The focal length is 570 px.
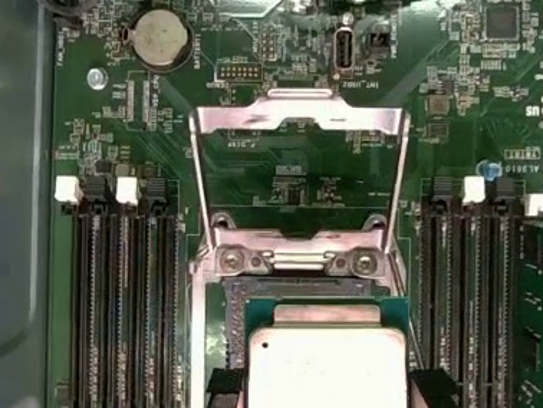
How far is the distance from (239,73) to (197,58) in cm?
1.6

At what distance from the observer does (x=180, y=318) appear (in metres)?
0.21

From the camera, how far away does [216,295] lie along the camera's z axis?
0.675 feet

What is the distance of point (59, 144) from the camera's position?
0.685 feet

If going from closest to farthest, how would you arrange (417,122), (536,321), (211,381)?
(211,381)
(536,321)
(417,122)

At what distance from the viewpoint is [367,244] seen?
0.20m

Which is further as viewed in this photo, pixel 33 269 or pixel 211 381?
pixel 33 269

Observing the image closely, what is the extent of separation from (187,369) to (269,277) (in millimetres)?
45

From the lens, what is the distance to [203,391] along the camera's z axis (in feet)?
0.68

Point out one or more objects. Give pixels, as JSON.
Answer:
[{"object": "cpu cover", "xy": [298, 117]}]

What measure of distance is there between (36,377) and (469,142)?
0.17 meters

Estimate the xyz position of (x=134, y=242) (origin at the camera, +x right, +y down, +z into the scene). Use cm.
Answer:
(-4.9, 1.3, 20.5)

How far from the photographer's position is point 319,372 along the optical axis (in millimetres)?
148

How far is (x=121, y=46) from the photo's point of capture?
0.675ft

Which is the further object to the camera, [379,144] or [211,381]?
[379,144]

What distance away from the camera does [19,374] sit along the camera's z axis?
0.643ft

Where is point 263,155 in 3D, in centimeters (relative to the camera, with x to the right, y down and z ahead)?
(-0.3, -1.7, 20.5)
